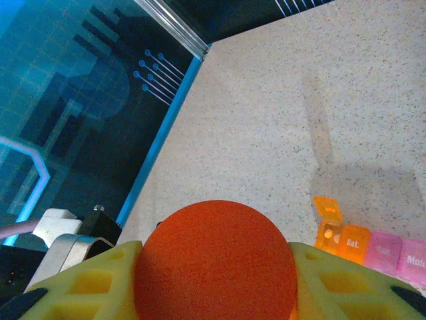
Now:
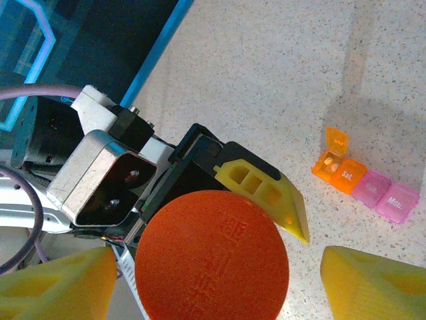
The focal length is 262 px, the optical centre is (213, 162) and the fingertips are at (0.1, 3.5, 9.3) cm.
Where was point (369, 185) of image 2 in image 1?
[380, 247]
